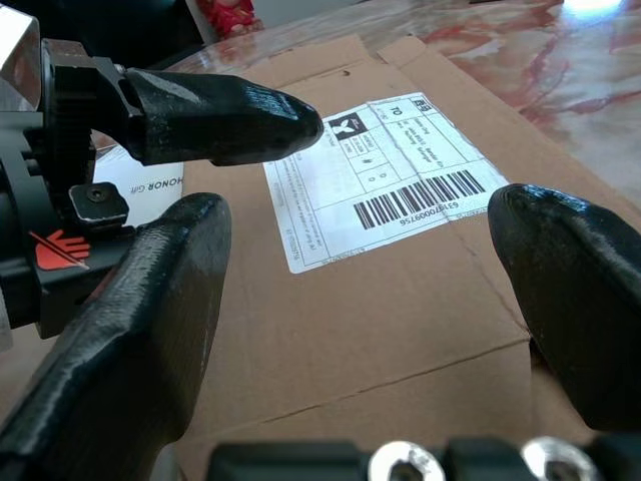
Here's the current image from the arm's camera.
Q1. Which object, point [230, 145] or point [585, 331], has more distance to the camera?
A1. Point [230, 145] is more distant.

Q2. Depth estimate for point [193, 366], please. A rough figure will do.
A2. About 71 millimeters from the camera.

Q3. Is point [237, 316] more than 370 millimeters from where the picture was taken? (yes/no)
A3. no

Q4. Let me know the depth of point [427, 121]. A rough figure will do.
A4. About 221 millimeters from the camera.

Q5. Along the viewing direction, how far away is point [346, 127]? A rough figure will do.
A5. I'd estimate 234 millimeters.

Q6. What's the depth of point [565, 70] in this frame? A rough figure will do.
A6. Looks like 258 millimeters.

